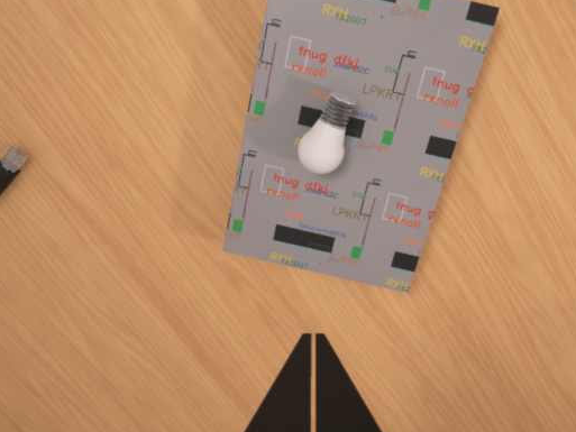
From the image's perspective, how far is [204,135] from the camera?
15.74 inches

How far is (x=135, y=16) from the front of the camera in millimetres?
375

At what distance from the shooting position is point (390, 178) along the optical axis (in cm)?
36.7

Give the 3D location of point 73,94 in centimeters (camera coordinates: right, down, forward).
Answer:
(-14.6, -8.3, 39.9)

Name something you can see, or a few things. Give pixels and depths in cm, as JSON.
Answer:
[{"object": "book", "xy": [389, 129], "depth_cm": 35.5}, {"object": "bulb", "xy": [327, 136], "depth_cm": 33.6}, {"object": "plug", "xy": [0, 175], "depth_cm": 41.3}]

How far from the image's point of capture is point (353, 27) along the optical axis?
0.335 meters

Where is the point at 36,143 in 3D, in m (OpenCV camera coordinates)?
(-0.177, -0.052, 0.416)

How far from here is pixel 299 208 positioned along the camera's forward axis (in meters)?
0.381

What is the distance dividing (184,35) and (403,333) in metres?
0.268

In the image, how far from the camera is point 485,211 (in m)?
0.398

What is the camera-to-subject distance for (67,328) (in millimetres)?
474

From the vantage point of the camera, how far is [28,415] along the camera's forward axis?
1.683 feet
